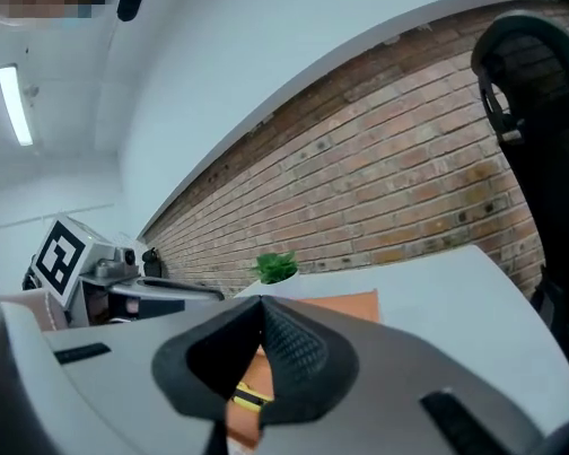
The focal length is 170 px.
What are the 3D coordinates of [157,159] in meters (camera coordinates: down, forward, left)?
(-0.586, 1.176, 1.106)

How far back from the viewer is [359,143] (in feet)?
1.890

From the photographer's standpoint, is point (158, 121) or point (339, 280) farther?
point (158, 121)

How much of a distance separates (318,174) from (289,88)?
36.4 centimetres

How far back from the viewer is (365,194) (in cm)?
61.5

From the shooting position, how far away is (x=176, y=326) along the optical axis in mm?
60

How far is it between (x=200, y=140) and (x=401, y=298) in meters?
1.092

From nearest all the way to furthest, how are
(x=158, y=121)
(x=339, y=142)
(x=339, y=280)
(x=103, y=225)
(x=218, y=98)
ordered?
(x=339, y=280) → (x=339, y=142) → (x=218, y=98) → (x=158, y=121) → (x=103, y=225)

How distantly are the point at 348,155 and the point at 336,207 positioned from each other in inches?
8.16

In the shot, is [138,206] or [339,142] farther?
[138,206]

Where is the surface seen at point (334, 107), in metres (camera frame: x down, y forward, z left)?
(-0.464, 0.577, -0.211)

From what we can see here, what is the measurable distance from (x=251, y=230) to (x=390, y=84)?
3.083 ft

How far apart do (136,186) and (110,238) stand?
51.42 inches

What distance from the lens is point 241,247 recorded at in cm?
104.7

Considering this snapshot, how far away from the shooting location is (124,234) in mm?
2253

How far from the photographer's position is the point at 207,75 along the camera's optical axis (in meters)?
0.675

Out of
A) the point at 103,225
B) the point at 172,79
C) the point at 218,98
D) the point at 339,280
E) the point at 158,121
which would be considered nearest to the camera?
the point at 339,280

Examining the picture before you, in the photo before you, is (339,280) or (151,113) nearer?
(339,280)

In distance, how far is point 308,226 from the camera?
0.770 m

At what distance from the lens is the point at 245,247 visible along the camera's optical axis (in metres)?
1.025

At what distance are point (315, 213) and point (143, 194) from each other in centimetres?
195.0

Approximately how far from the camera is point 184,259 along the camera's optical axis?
62.12 inches

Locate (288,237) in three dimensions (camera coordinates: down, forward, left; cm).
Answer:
(5.0, 84.2, -2.0)
